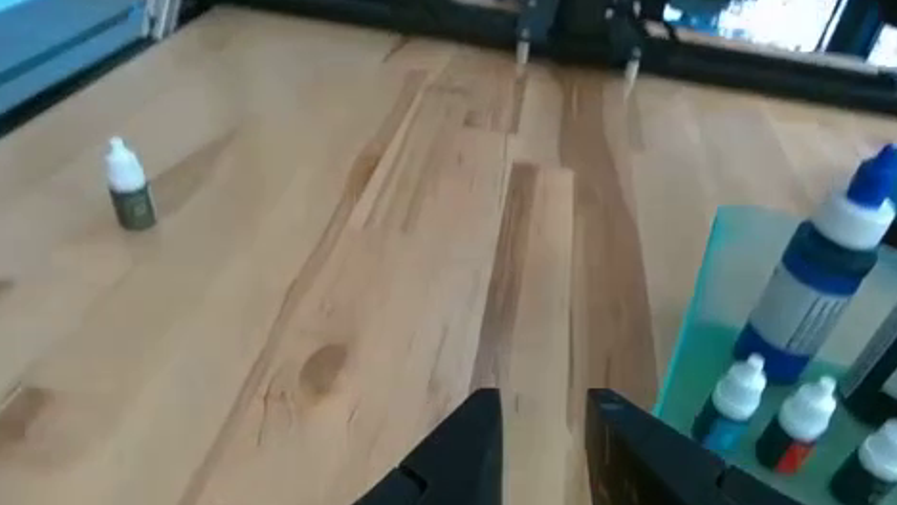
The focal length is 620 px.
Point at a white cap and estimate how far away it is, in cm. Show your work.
Pixel: (741, 387)
Opposite edges: (727, 415), (758, 354)
Size in pixels = sqrt((758 - 727)**2 + (415 - 354)**2) = 68 px
Physical size ~ 2.8 cm
Distance from the camera = focal length * physical size / size in pixels = 620 * 2.8 / 68 = 25.5 cm
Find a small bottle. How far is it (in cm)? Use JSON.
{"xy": [876, 465], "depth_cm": 23.7}
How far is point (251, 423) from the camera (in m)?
0.253
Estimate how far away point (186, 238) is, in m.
0.336
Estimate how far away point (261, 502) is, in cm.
22.8
